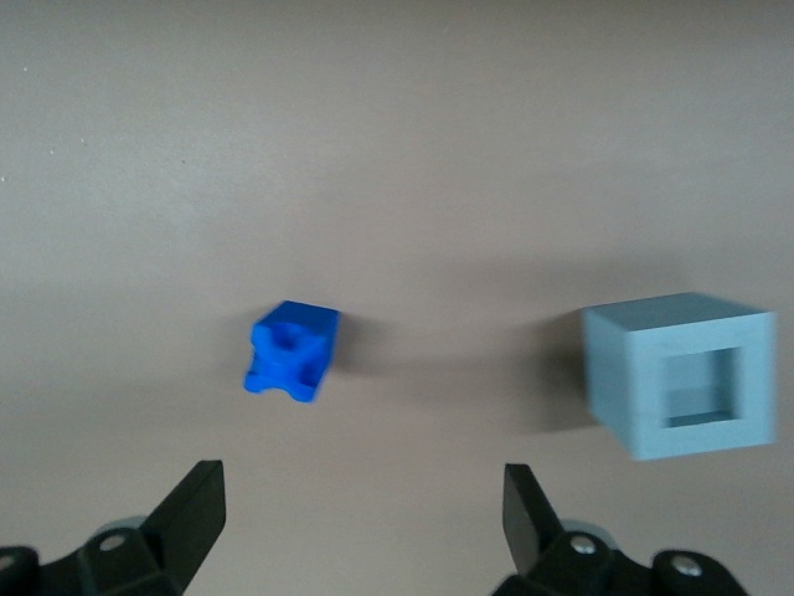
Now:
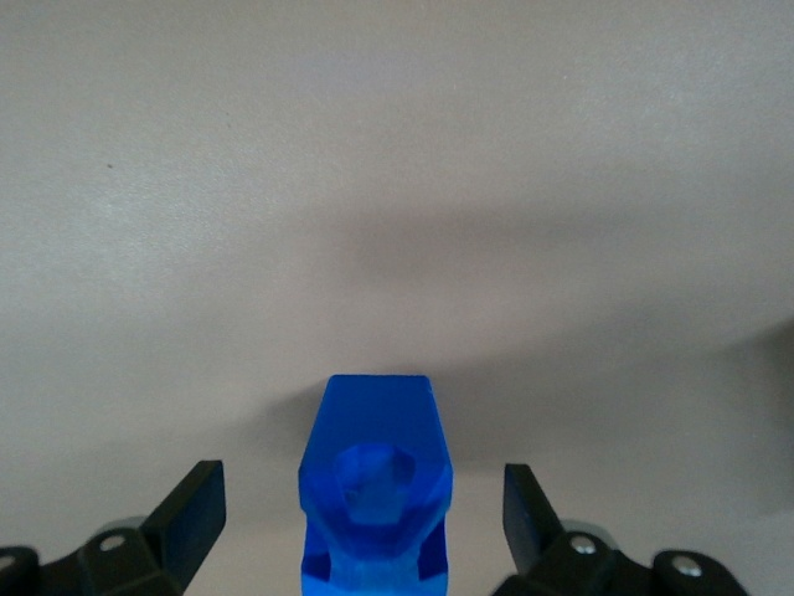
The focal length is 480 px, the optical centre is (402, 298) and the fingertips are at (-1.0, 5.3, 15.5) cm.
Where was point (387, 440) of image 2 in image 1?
[303, 325]
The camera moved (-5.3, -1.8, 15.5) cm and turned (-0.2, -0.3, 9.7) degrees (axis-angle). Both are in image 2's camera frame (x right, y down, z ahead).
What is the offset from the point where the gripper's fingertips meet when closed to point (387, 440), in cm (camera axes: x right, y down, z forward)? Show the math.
In image 1: (303, 325)
Lens distortion: small
Corrected for the turn = (303, 325) rotated by (0.2, 0.3, -9.7) degrees = (311, 339)
Disparity in y = 339 - 440 = -101 px
Pixels from centre = 339 - 298 = 41 px
Depth = (focal length * move down - pixels from centre * move ahead) / disparity = (480 * (-1.8) - 41 * 15.5) / (-101) = (-864 - 635.5) / (-101) = -1499.5 / (-101) = 14.8 cm
Right of the camera = (x - centre x) * depth / focal length = (387 - 402) * 14.8 / 480 = -0.5 cm
Down from the camera = (y - centre y) * depth / focal length = (440 - 298) * 14.8 / 480 = 4.4 cm
From the fingertips = (right, down, depth) - fingertips = (-0.5, 4.4, 14.8) - (-1.0, 5.3, 15.5) = (0.5, -0.9, -0.7) cm
Between the fingers? yes
